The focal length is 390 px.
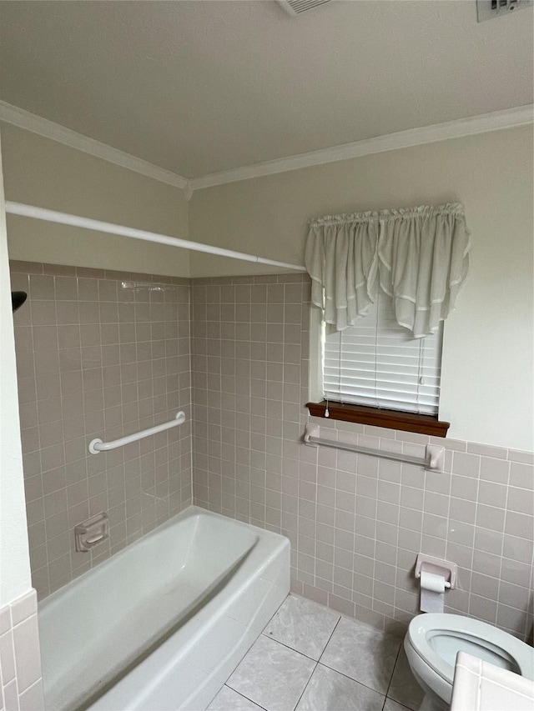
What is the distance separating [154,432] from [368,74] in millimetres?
1867

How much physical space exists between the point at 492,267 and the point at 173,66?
1.39 metres

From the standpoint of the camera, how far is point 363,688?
5.49 feet

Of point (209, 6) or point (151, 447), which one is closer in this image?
point (209, 6)

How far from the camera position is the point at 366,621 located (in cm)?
201

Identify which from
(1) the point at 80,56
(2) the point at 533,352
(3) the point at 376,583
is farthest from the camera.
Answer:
(3) the point at 376,583

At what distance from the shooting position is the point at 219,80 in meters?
1.33

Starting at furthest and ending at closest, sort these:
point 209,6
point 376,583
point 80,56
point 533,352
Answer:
point 376,583, point 533,352, point 80,56, point 209,6

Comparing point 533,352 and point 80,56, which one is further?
point 533,352

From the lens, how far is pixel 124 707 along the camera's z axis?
1254mm

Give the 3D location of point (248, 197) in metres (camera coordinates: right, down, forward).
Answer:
(-0.10, -0.88, 2.18)

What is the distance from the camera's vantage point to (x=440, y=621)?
5.30ft

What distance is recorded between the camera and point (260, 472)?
89.8 inches

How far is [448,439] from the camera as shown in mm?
1748

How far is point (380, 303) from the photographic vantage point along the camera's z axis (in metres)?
1.91

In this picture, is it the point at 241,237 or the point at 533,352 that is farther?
the point at 241,237

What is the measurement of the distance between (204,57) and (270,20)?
0.86 feet

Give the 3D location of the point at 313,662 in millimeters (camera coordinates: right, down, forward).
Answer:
(214, 1421, 1808)

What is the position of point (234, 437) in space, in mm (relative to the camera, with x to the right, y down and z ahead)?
(-193, 492, 2352)

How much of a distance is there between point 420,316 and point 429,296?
9 cm

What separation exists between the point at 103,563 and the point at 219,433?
2.95 feet

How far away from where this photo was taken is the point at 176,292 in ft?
7.73

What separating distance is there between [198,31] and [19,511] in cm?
130
